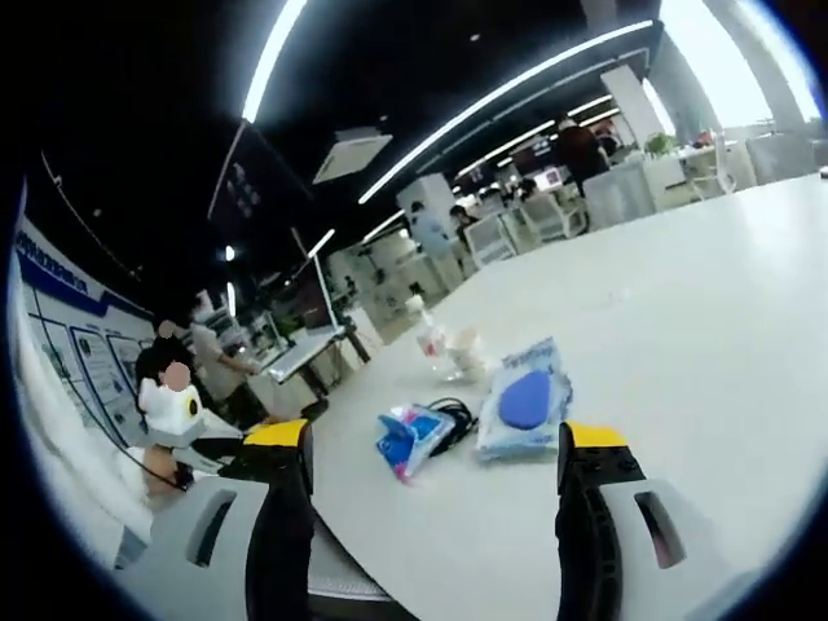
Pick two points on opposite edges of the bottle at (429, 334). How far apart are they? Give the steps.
Actual size ≈ 17.9 cm
Edges: (411, 298), (452, 379)
Size in pixels = √((452 − 411)² + (379 − 298)²) = 91 px
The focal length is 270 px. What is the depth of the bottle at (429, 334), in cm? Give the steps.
Depth = focal length × actual size ÷ size in pixels = 270 × 17.9 ÷ 91 = 53.1 cm
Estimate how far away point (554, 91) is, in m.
3.95
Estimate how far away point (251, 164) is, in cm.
60.7
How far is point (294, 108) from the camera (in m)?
2.00
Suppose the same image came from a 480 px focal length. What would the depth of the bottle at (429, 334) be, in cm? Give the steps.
Depth = focal length × actual size ÷ size in pixels = 480 × 17.9 ÷ 91 = 94.4 cm
